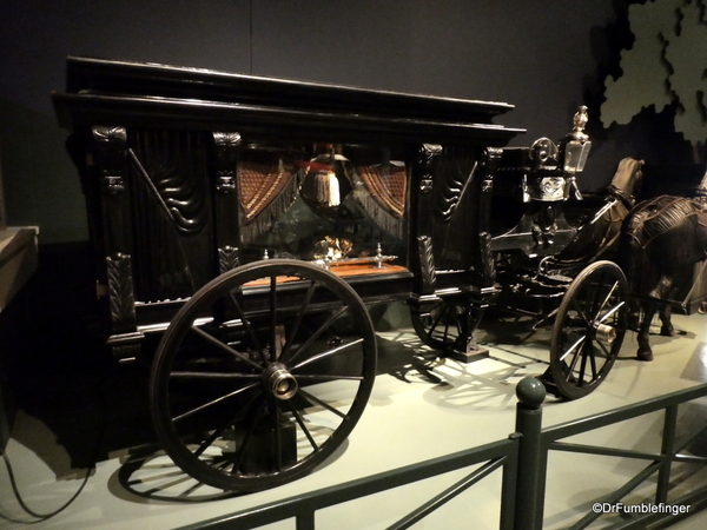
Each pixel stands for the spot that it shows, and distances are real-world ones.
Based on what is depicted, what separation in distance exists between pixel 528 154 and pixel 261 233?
6.27 ft

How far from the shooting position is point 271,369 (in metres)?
2.17

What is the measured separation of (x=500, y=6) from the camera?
16.2ft

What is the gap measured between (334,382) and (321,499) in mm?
2148

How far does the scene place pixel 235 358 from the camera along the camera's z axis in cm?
234

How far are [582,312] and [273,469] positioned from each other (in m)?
1.94

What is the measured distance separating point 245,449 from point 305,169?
1348 mm

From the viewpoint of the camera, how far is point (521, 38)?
5145 millimetres

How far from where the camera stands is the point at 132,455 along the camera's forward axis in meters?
2.47

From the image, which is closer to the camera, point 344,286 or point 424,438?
point 344,286

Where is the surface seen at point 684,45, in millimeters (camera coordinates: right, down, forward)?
(3643, -2422, 5852)

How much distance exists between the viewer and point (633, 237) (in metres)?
3.80

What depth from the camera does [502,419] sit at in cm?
289

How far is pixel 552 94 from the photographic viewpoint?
549 cm

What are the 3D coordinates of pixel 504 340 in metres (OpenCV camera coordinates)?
(1.22, 0.61, 4.29)

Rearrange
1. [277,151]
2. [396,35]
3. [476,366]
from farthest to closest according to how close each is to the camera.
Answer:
1. [396,35]
2. [476,366]
3. [277,151]

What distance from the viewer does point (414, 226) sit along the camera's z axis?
287cm

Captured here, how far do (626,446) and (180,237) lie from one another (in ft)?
7.84

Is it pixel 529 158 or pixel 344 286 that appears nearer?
pixel 344 286

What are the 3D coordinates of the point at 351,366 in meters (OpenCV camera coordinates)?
(-0.01, 0.72, 3.72)

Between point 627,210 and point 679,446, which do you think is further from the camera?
point 627,210

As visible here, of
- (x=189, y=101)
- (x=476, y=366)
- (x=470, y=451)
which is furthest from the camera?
(x=476, y=366)

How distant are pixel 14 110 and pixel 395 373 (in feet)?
9.39
